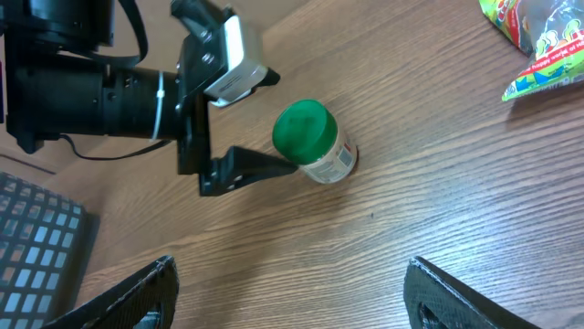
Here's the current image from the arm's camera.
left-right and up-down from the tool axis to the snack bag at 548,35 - 0.201 m to the right and 0.067 m up
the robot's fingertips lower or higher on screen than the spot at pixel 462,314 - higher
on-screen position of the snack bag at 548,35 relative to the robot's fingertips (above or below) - above
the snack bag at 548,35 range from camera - 0.229 m
